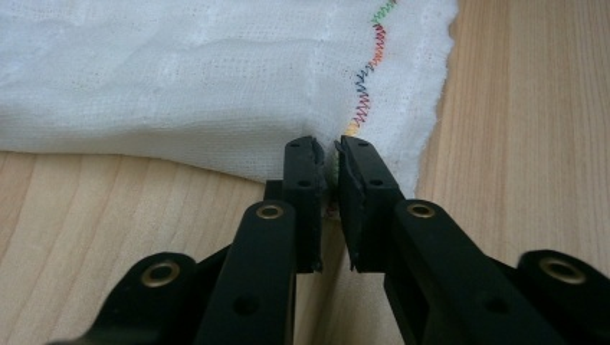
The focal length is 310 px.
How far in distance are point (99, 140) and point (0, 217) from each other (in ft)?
0.13

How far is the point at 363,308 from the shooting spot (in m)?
0.10

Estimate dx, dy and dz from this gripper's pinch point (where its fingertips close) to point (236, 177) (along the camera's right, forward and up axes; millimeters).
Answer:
(-30, 6, -6)

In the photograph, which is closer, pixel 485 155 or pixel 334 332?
pixel 334 332

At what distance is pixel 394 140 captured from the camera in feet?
0.34

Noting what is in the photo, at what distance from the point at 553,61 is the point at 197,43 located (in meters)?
0.16

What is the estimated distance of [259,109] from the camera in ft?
0.31

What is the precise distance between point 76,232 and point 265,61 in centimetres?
8.5

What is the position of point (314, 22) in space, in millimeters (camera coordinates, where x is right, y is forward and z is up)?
(4, 121, 59)

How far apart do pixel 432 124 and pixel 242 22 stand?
81 millimetres

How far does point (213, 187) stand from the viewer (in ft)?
0.37

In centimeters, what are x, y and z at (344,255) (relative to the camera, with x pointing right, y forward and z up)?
(1.3, 10.5, -2.8)

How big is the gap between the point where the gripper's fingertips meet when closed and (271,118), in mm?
23

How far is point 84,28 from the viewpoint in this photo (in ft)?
0.38

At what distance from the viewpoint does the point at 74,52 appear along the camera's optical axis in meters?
0.11

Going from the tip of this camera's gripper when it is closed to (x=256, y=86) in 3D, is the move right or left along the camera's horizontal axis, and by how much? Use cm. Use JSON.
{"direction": "left", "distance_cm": 2.1}

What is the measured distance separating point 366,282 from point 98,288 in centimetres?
8.5

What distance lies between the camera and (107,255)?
102 millimetres

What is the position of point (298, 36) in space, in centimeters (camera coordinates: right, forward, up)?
(-0.2, 11.5, 5.0)

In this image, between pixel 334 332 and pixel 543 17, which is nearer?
pixel 334 332

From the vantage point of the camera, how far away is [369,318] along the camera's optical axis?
0.10m

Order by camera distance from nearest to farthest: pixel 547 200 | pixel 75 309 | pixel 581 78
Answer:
pixel 75 309 → pixel 547 200 → pixel 581 78

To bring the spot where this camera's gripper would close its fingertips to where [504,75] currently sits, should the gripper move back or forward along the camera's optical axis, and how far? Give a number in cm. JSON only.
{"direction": "forward", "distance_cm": 3.1}

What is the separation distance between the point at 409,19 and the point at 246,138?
0.08 meters

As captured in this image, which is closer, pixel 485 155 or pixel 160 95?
pixel 160 95

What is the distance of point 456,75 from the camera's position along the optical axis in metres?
0.14

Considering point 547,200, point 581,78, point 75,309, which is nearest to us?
point 75,309
